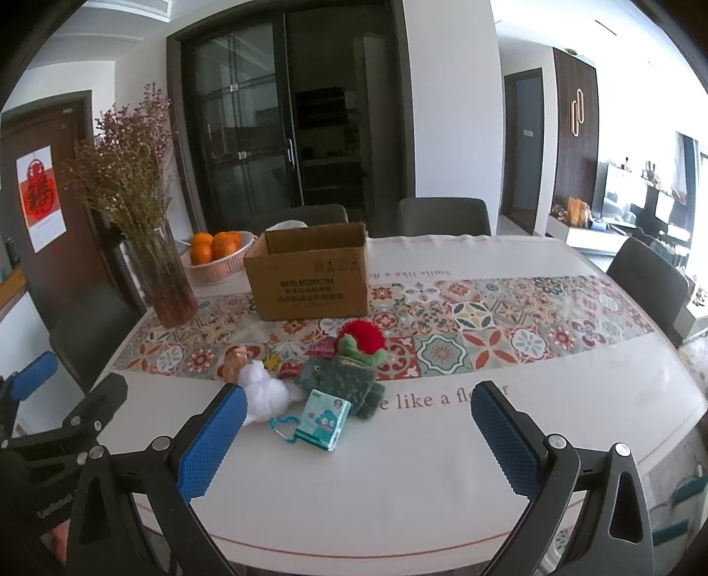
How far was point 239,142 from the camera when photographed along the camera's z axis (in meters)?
1.46

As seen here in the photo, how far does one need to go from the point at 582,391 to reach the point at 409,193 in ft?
4.90

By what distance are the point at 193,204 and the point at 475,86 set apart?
6.579 feet

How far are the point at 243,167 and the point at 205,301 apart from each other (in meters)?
1.34

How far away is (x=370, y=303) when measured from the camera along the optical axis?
58.9 centimetres

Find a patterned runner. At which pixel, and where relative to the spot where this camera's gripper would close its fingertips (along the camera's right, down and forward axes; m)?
(486, 323), offset (0.257, 0.000, 0.374)

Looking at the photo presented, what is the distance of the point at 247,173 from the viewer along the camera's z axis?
1.58 m

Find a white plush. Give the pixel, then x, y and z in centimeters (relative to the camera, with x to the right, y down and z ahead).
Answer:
[265,394], at (-12.7, 12.2, 34.5)

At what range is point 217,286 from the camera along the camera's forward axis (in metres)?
0.71

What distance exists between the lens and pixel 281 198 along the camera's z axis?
66.65 inches

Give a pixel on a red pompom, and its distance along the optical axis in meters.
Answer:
(364, 336), 0.416 meters

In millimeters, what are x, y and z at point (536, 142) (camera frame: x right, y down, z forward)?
(2172, -1974, 2338)

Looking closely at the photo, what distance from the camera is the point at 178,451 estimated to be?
61 millimetres

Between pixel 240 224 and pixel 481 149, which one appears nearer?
pixel 481 149

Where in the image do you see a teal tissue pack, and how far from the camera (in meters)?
(321, 419), 0.323 meters

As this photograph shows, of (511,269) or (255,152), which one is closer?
(511,269)

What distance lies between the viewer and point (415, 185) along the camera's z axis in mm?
1537

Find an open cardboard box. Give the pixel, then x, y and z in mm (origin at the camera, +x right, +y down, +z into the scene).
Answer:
(309, 277), at (-88, -51, 493)

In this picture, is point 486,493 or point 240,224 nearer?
point 486,493

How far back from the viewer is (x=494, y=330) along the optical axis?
1.594 feet

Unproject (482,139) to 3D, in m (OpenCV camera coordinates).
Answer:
(0.771, -1.023, 1.335)

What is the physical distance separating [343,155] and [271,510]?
2919 mm
